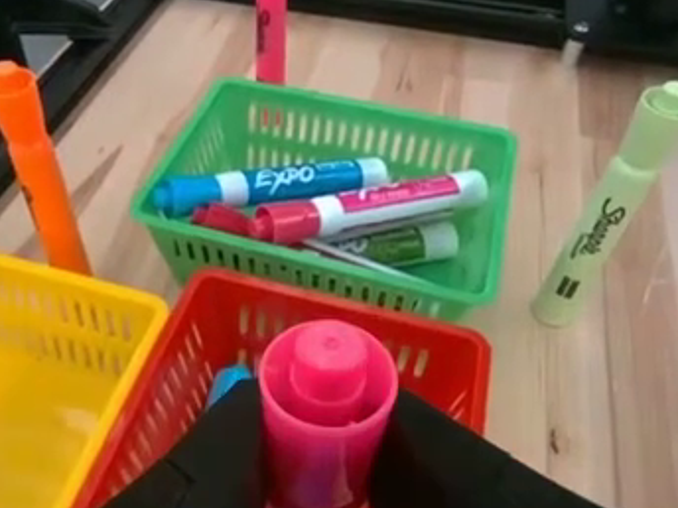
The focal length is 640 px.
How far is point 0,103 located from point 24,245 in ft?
0.406

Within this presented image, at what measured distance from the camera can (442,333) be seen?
0.234 m

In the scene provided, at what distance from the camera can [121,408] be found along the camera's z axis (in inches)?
7.82

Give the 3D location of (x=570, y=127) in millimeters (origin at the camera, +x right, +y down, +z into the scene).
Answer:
(143, -79, 427)

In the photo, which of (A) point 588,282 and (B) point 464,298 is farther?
(A) point 588,282

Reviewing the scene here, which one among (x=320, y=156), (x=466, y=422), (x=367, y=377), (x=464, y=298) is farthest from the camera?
(x=320, y=156)

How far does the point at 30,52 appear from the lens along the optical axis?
437mm

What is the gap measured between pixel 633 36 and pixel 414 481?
1.514 feet

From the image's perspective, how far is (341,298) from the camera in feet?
0.786

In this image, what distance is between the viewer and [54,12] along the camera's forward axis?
41.3cm

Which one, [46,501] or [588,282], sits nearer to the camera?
[46,501]

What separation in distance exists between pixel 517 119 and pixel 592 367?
0.188 meters

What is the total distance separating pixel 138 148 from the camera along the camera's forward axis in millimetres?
379

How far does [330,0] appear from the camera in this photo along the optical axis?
1.640 feet

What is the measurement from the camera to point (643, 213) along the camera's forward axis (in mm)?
375

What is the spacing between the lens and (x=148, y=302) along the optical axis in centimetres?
22.9

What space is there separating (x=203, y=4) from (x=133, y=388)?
1.269 ft

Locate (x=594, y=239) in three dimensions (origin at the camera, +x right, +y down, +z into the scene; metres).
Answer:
(0.102, -0.005, 0.274)

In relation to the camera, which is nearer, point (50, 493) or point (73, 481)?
point (73, 481)

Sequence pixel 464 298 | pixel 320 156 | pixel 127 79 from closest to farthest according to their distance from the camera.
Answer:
pixel 464 298 < pixel 320 156 < pixel 127 79

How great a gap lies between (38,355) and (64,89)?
203 millimetres

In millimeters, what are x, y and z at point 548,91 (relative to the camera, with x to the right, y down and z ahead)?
(138, -107, 454)

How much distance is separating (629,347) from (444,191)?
11.3 centimetres
